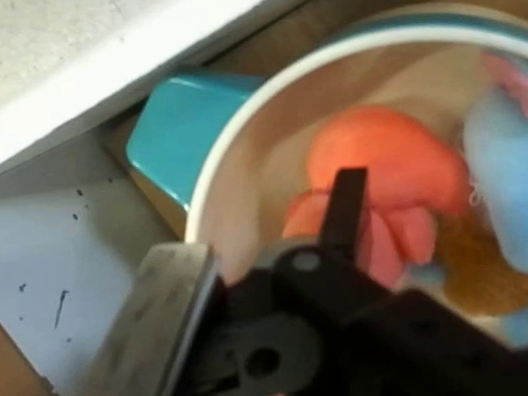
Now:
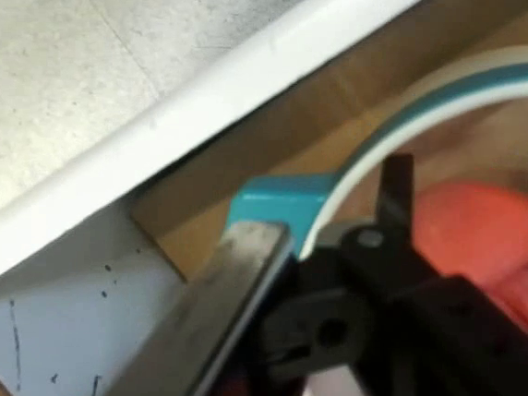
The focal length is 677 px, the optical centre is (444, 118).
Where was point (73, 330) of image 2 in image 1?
[43, 245]
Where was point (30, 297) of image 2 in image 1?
[1, 210]
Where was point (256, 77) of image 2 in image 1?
out of view
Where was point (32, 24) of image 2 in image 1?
out of view
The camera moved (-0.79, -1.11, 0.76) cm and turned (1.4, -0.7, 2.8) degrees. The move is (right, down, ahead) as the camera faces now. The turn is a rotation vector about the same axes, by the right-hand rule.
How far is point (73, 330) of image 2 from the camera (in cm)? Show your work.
In image 1: (43, 245)
Lens distortion: small
Corrected for the turn = (43, 245) rotated by (-1.4, 0.7, -2.8) degrees = (59, 280)
Disparity in y = 280 − 330 = -50 px
Pixels from centre = 280 − 118 = 162 px
Depth = (focal length × move down − pixels from centre × move ahead) / disparity = (677 × (-1.11) − 162 × 0.76) / (-50) = (-751.47 − 123.12) / (-50) = -874.59 / (-50) = 17.5 cm
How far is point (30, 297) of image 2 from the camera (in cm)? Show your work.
In image 1: (1, 210)
Lens distortion: small
Corrected for the turn = (1, 210) rotated by (-1.4, 0.7, -2.8) degrees = (16, 247)
Disparity in y = 247 − 297 = -50 px
Pixels from centre = 247 − 118 = 129 px
Depth = (focal length × move down − pixels from centre × move ahead) / disparity = (677 × (-1.11) − 129 × 0.76) / (-50) = (-751.47 − 98.04) / (-50) = -849.51 / (-50) = 17.0 cm
